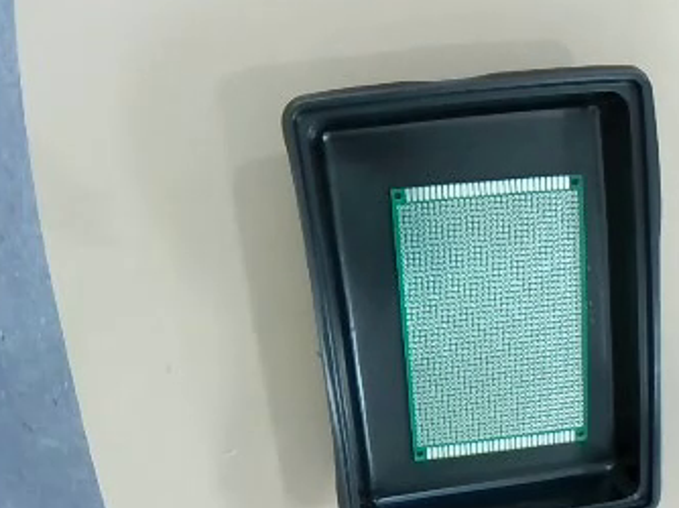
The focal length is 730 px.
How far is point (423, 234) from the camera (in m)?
0.29
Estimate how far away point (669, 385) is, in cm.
32.0
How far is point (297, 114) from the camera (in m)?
0.25
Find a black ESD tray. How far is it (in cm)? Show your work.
Location: (332, 356)
Endpoints: (317, 330), (660, 284)
Span in the image = √((660 − 317)² + (330 − 284)²) = 346 px
Physical span ≈ 13.4 cm
Depth = focal length × physical span / span in the image = 730 × 13.4 / 346 = 28.3 cm
